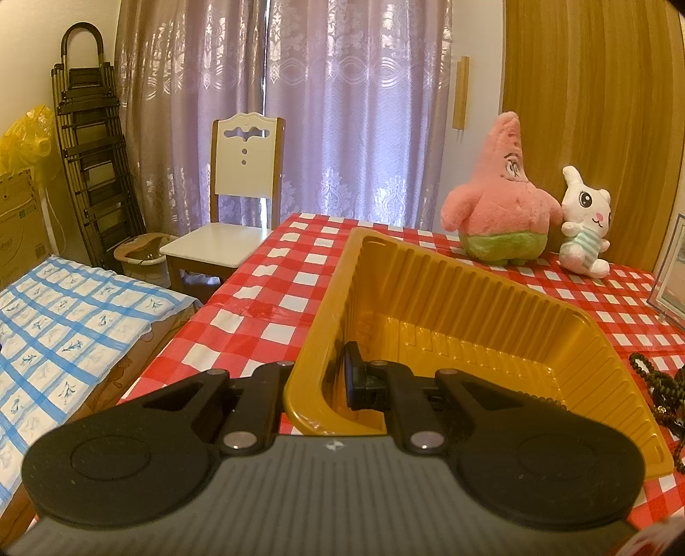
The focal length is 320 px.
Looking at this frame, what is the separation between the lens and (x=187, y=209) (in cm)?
162.7

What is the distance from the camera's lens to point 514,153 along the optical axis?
0.43 m

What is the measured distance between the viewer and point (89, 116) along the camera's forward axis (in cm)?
130.0

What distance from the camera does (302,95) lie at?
1261mm

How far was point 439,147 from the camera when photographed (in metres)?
1.21

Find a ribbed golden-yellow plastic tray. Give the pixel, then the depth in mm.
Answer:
(471,308), 256 mm

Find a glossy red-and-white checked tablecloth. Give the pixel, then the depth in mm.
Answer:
(274,300), 345 mm

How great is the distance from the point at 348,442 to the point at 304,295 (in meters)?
0.30

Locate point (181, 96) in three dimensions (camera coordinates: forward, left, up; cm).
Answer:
(135.0, 80.2, 92.5)

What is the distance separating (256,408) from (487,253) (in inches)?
17.95

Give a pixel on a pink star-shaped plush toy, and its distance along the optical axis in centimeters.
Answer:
(501, 205), 41.1 centimeters

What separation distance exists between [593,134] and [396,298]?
0.55 meters

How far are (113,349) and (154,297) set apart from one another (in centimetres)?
21.5

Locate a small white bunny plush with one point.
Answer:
(585,227)

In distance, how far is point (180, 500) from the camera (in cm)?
4.0

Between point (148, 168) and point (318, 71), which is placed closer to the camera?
point (318, 71)

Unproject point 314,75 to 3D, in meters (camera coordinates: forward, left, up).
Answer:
(1.210, 0.090, 0.866)

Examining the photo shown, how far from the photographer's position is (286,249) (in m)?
0.46

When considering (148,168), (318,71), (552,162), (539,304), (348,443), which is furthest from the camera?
(148,168)

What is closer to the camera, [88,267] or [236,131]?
[88,267]

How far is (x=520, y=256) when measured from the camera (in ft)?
1.46
